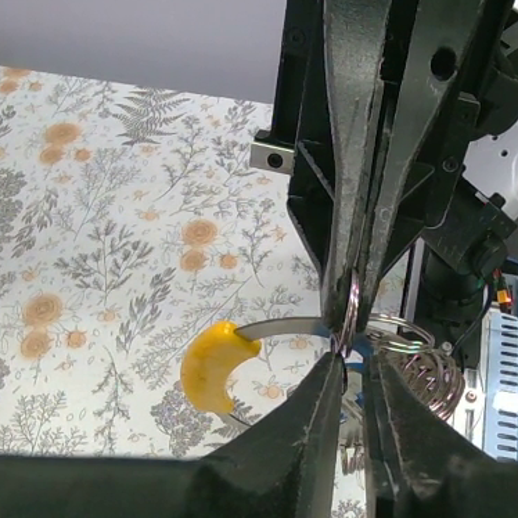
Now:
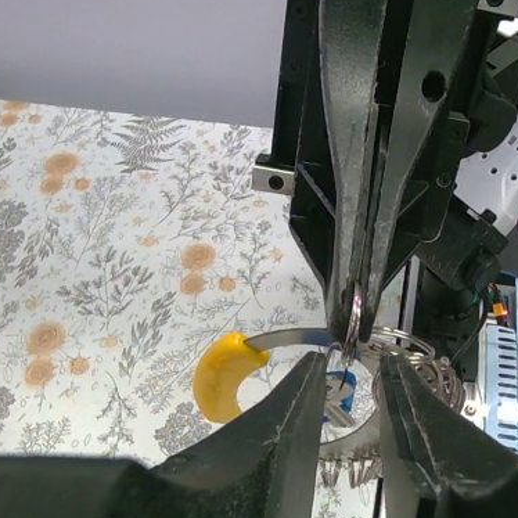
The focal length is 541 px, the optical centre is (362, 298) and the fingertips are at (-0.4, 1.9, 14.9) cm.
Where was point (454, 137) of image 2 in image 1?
[463, 119]
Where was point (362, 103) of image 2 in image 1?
[366, 79]
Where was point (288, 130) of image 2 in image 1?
[289, 106]
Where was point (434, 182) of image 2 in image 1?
[440, 166]
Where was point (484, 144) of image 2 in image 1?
[494, 127]
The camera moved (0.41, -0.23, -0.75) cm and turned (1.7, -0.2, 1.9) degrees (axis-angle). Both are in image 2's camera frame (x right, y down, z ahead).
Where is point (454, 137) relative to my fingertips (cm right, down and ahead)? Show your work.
Same point in image 1: (463, 119)
Lens distortion: small
Without the rotation = (463, 119) rotated by (-1.7, 0.2, -1.9) degrees = (458, 133)
Parallax in x = 458 - 454 = 4 px, too small to triangulate
Depth by eye ≈ 19.8 cm
Right of the camera = (x - centre x) × depth / focal length = (454 - 362) × 19.8 / 541 = 3.4 cm
Down from the camera = (y - centre y) × depth / focal length = (137 - 298) × 19.8 / 541 = -5.9 cm
Offset = (right, down, depth) - fingertips = (3.4, -5.9, 19.8) - (-0.4, 1.9, 14.9) = (3.8, -7.8, 4.9) cm
Is that point where the fingertips would close? no
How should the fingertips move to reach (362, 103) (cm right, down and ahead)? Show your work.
Same point in image 1: (366, 79)
Lens distortion: small
Without the rotation = (366, 79) rotated by (-1.7, 0.2, -1.9) degrees = (361, 97)
Parallax in y = 97 - 103 = -6 px, too small to triangulate
Depth by eye ≈ 15.5 cm
Right of the camera = (x - centre x) × depth / focal length = (362 - 362) × 15.5 / 541 = 0.0 cm
Down from the camera = (y - centre y) × depth / focal length = (103 - 298) × 15.5 / 541 = -5.6 cm
Offset = (right, down, depth) - fingertips = (0.0, -5.6, 15.5) - (-0.4, 1.9, 14.9) = (0.4, -7.5, 0.6) cm
Is that point where the fingertips would close? no
